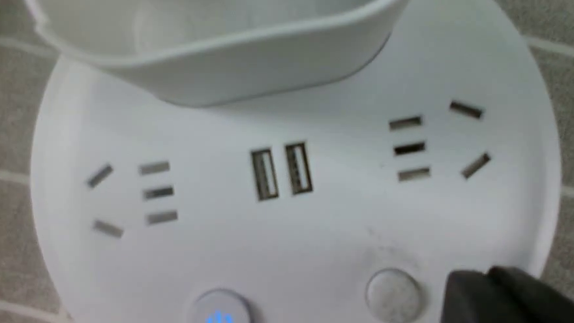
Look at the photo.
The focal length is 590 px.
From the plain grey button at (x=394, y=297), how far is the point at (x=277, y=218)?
The vector from the plain grey button at (x=394, y=297) to the point at (x=277, y=218) has a length of 1.3in.
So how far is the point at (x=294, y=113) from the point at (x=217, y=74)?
The vector from the point at (x=294, y=113) to the point at (x=217, y=74) has a length of 1.4in.
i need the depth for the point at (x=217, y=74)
The depth of the point at (x=217, y=74) is 4.4in.
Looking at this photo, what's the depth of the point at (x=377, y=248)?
Along the camera's viewing axis, the point at (x=377, y=248) is 5.6in out.
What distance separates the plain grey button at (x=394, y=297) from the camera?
Relative to the camera, the plain grey button at (x=394, y=297) sits at a depth of 5.6in.
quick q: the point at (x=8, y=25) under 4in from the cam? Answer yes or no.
no
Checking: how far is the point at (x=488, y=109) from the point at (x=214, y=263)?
A string stretched from the point at (x=488, y=109) to the point at (x=214, y=263) would measure 3.0in.
